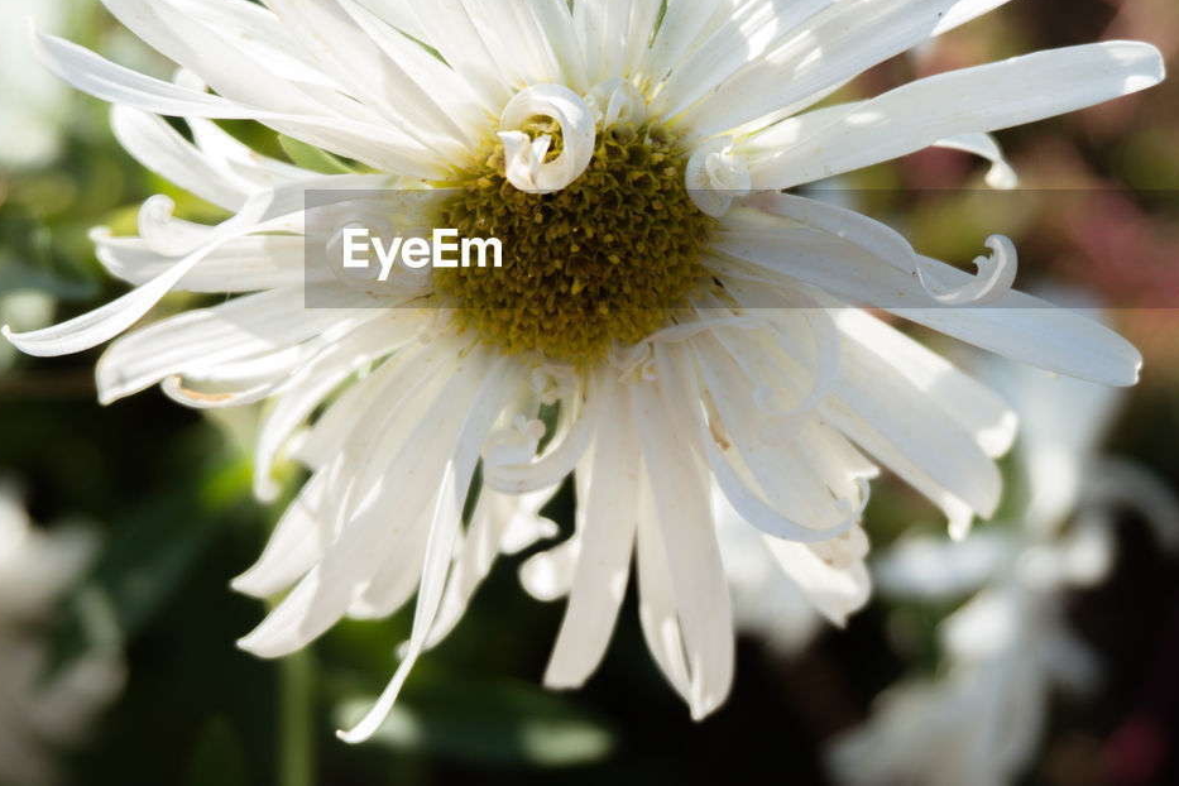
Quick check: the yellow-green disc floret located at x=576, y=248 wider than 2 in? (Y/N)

N.

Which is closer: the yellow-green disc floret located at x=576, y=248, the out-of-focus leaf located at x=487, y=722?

The yellow-green disc floret.

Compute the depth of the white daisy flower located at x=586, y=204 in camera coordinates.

6 in.

